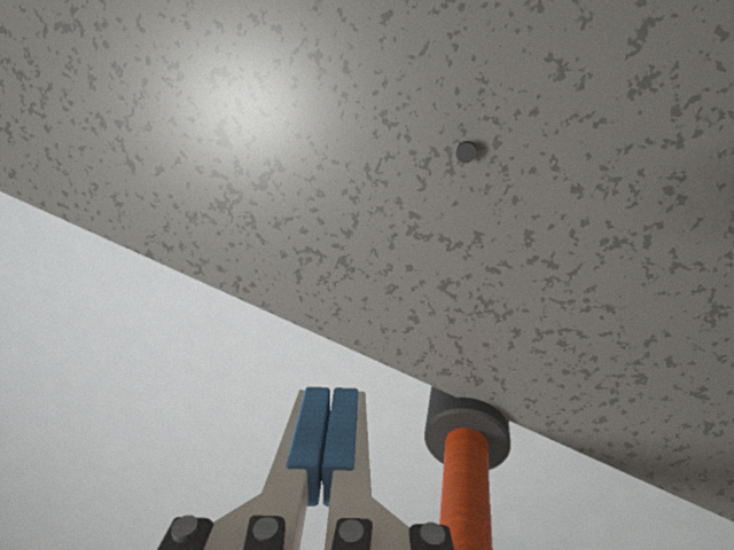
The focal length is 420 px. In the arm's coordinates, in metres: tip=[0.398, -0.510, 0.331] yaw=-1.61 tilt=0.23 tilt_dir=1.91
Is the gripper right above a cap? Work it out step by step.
Cap: pixel (466, 151)
Where the gripper would land: (426, 191)
Offset right in the image ~ 0.030 m
Offset up in the image ~ 0.037 m
Image right, in the arm's axes = (cos(yaw), sin(yaw)) = (cos(-1.61), sin(-1.61)) = (-0.039, -0.999)
Image up, in the arm's axes = (-sin(yaw), cos(yaw)) = (0.999, -0.039)
Move = offset right * image right + offset up * image up = 0.030 * (-0.039, -0.999) + 0.037 * (0.999, -0.039) = (0.036, -0.031) m
New position = tip + move = (0.398, -0.510) + (0.036, -0.031) = (0.434, -0.541) m
Length of the move = sqrt(0.036**2 + (-0.031)**2) = 0.048 m
Lined up (within 0.02 m)? 0.048 >= 0.02, so no
